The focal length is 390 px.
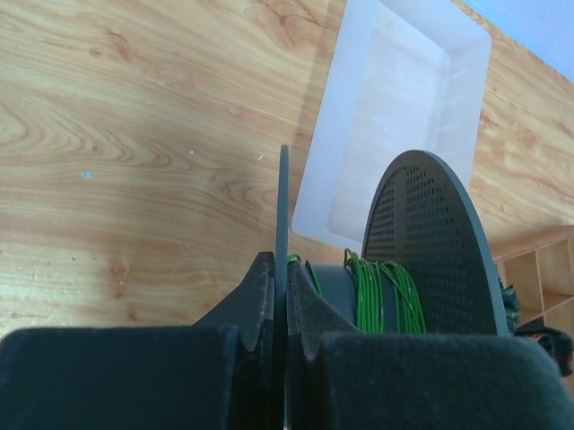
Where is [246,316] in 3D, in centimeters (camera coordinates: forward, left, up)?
(8.8, 0.9, -2.3)

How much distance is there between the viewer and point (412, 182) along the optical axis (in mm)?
178

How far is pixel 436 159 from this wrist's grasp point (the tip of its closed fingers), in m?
0.076

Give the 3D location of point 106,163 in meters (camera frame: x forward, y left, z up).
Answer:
(0.293, 0.138, 0.039)

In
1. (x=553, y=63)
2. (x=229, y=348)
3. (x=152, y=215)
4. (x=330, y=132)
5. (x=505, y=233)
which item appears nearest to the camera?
(x=229, y=348)

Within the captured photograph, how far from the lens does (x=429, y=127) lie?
472 mm

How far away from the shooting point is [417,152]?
0.569 feet

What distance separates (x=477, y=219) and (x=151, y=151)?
25.5 cm

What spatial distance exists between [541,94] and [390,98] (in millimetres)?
335

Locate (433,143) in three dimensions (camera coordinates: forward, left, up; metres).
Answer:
(0.474, -0.179, 0.087)

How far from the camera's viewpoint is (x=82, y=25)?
11.41 inches

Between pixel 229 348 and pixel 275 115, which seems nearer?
pixel 229 348

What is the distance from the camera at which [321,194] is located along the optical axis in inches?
15.31

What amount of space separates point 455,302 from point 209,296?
9.11 inches

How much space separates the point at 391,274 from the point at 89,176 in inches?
9.11

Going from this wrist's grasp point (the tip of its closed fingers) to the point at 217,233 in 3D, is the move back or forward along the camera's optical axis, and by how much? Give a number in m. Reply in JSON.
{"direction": "forward", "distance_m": 0.185}

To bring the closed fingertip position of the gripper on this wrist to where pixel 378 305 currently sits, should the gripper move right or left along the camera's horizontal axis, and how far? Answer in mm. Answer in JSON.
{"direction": "right", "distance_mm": 42}

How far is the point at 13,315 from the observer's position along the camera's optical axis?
0.258m

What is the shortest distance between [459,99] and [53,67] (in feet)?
1.370

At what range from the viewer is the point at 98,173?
0.290m

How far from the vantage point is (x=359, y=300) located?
165mm

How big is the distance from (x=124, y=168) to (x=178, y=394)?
0.977 ft

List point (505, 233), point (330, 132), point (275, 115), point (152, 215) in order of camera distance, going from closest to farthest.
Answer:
point (152, 215), point (275, 115), point (330, 132), point (505, 233)

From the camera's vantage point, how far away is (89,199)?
286mm

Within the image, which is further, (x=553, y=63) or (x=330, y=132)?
(x=553, y=63)

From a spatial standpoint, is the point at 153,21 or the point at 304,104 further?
the point at 304,104

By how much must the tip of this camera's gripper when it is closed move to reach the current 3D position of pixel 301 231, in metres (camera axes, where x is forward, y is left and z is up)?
(0.224, -0.016, 0.004)
